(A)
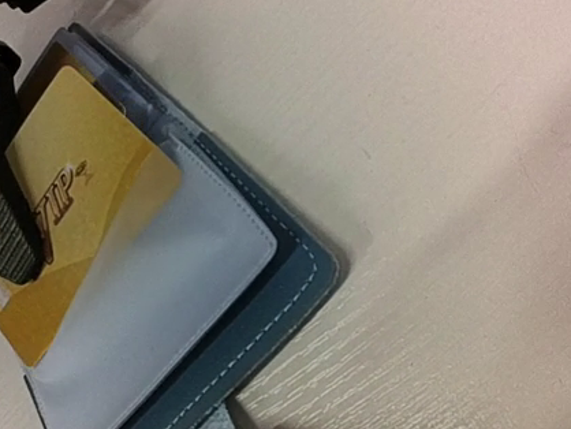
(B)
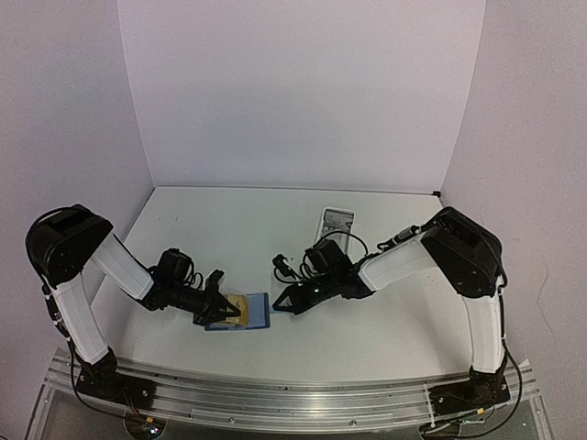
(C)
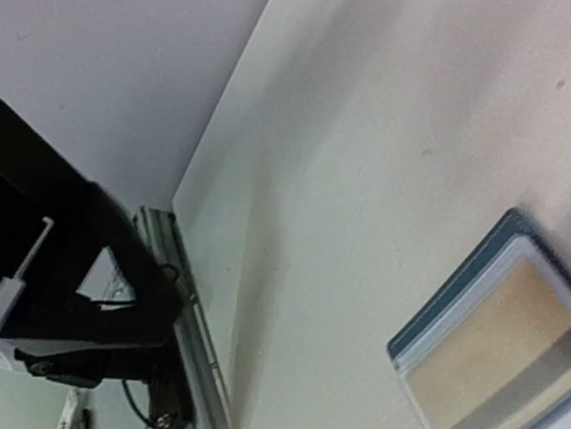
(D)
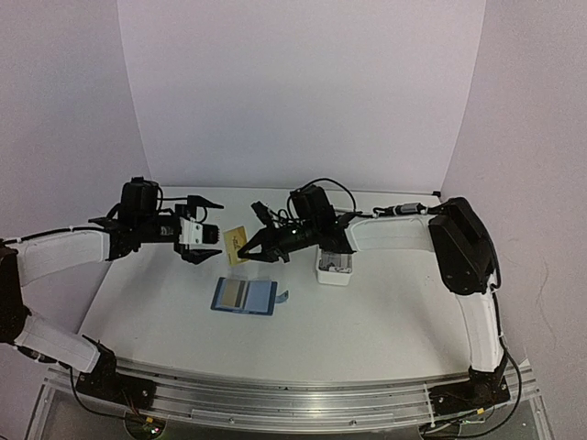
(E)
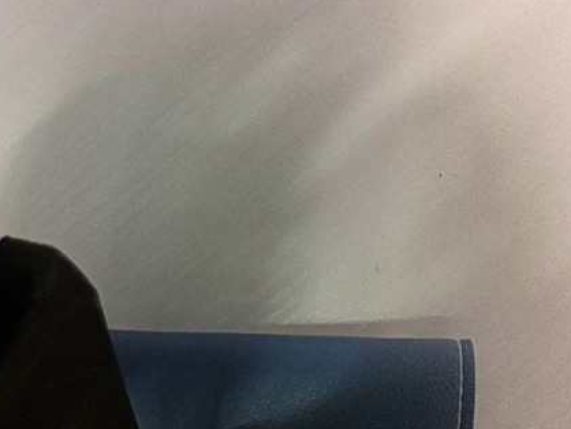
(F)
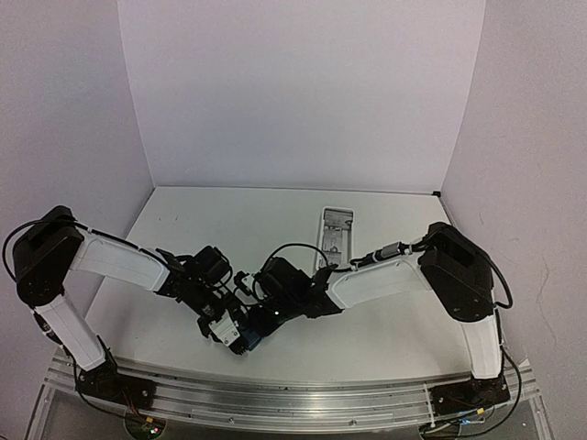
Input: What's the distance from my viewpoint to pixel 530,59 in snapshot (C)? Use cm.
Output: 20.9 centimetres
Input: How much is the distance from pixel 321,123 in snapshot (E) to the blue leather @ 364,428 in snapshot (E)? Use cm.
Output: 6.4 centimetres
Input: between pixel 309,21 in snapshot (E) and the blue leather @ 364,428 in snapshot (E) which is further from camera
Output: pixel 309,21 in snapshot (E)
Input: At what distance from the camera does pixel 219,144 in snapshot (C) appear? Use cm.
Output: 49.5 centimetres
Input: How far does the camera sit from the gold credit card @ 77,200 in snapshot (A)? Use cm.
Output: 12.5 centimetres
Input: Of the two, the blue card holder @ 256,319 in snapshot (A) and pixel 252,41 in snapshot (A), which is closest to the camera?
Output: the blue card holder @ 256,319 in snapshot (A)
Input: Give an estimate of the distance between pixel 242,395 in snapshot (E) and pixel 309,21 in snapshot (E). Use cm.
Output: 8.6 centimetres
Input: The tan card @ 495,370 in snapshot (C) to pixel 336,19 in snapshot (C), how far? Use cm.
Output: 28.5 centimetres
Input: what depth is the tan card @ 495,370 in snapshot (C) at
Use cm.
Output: 18.4 centimetres
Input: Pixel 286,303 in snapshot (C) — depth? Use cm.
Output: 34.1 centimetres
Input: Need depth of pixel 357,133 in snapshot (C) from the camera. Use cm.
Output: 31.3 centimetres
